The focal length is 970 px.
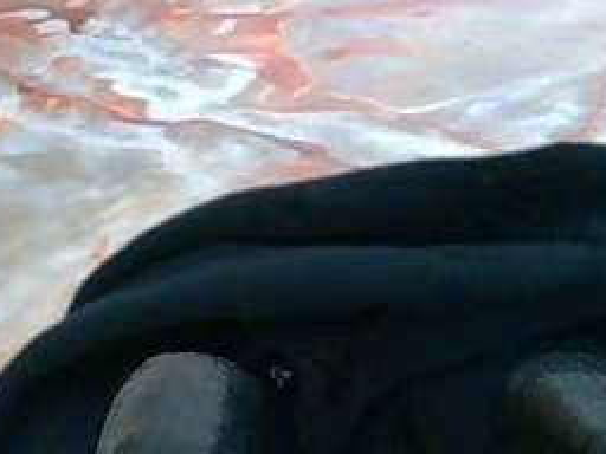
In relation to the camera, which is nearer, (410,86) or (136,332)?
(136,332)

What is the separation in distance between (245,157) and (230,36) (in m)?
0.167

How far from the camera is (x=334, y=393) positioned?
0.497 ft

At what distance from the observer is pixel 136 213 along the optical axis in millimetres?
381

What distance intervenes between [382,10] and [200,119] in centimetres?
18.0

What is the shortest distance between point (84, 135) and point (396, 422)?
1.111ft

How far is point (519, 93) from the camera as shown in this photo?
1.519ft

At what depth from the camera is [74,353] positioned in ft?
0.569

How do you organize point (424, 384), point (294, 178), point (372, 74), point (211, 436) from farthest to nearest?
point (372, 74) → point (294, 178) → point (424, 384) → point (211, 436)

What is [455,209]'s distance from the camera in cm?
16.6

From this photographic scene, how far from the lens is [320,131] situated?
438 mm

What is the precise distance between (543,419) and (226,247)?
98 mm

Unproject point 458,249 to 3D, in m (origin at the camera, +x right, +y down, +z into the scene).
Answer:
(0.025, 0.004, 0.154)

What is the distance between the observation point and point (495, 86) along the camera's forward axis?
474 mm

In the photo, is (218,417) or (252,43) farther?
(252,43)

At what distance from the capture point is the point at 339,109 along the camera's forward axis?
18.07 inches

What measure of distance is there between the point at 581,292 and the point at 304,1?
499 mm

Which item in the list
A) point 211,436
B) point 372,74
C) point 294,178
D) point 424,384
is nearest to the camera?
point 211,436

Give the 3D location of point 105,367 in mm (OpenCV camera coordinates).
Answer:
(-35, 25, 171)

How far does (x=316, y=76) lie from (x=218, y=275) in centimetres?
34.8

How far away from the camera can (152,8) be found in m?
0.632

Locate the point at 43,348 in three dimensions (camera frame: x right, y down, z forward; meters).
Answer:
(-0.048, 0.023, 0.178)

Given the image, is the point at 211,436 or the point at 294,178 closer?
the point at 211,436
